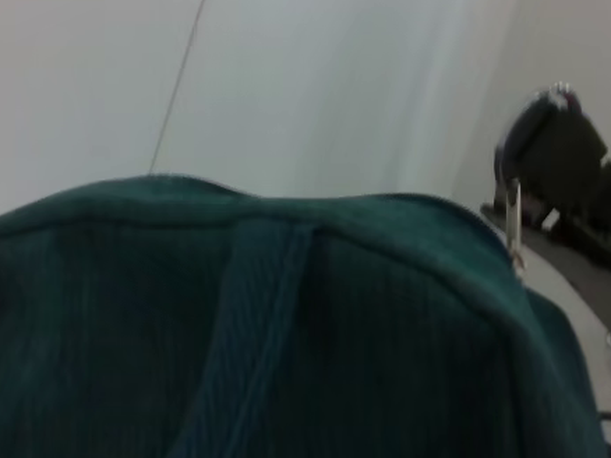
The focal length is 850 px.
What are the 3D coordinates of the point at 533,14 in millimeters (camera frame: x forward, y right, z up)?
(1425, 375, 353)

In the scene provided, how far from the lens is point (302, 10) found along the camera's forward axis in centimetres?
78.3

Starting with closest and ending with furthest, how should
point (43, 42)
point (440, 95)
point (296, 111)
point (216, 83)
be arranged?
point (43, 42)
point (216, 83)
point (296, 111)
point (440, 95)

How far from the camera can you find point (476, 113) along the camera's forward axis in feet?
4.82

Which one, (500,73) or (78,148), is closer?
(78,148)

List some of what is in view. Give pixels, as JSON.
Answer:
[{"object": "bag", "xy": [229, 394]}]

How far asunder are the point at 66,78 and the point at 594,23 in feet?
3.59

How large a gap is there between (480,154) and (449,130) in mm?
108

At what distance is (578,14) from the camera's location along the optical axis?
4.609 ft

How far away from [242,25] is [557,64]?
0.86 meters

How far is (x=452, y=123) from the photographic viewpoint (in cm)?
137.6

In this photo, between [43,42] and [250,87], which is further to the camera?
[250,87]

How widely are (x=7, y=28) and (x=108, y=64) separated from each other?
9.7 cm

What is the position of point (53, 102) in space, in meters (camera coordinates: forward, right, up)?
(0.521, -0.155, 0.078)

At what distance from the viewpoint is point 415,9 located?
104.5cm

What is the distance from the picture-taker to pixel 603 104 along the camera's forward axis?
140.3 centimetres

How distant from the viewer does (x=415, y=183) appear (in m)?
1.30

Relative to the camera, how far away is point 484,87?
146.1cm
